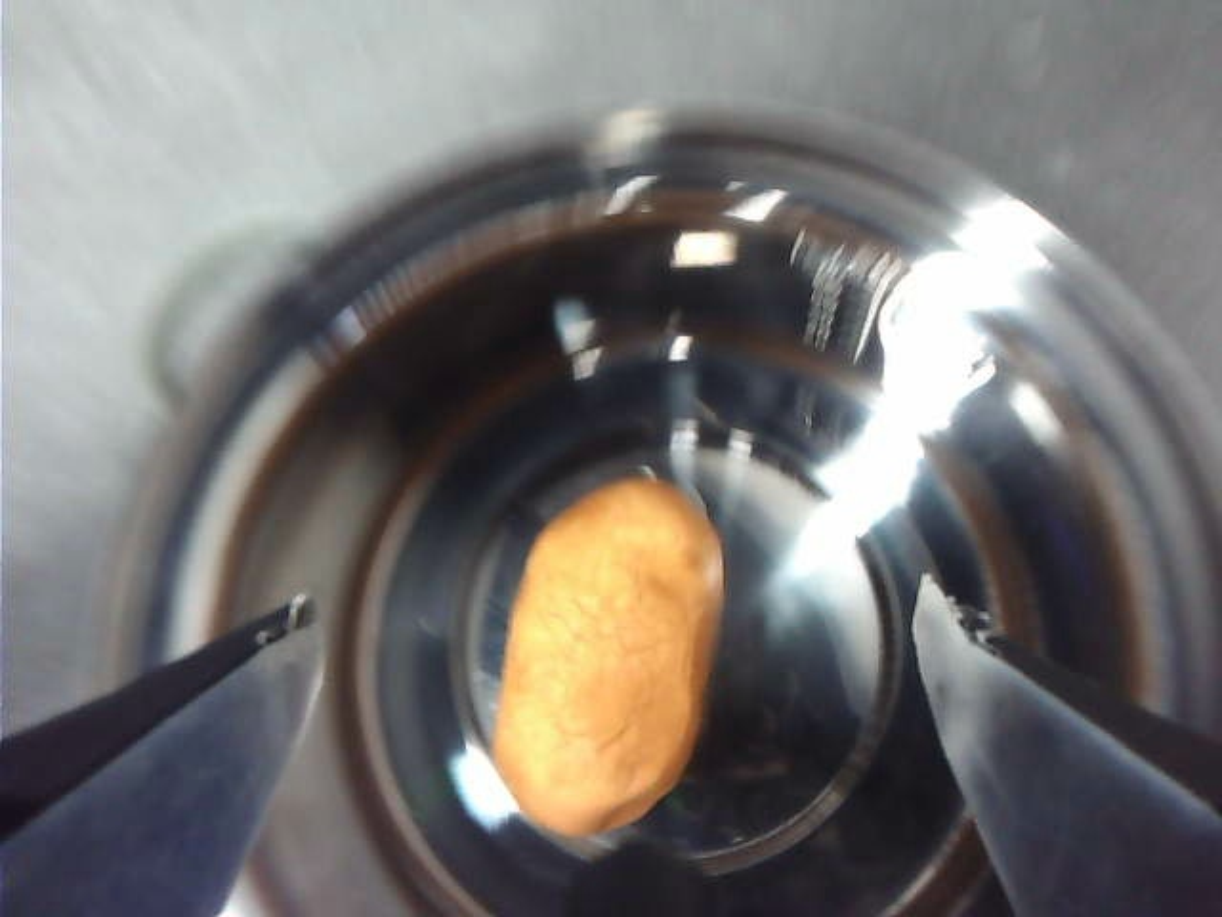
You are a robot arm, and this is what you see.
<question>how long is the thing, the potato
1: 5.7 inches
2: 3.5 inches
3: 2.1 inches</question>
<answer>2</answer>
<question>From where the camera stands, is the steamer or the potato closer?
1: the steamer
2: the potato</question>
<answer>2</answer>
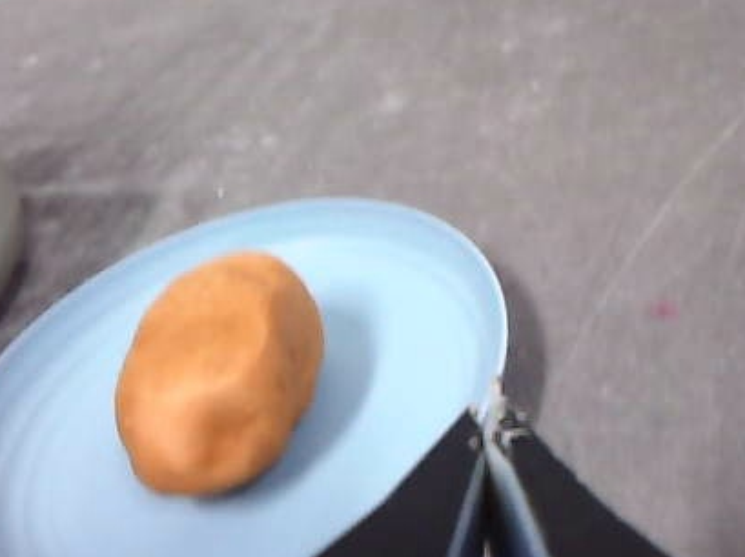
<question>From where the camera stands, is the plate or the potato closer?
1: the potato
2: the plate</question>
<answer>1</answer>
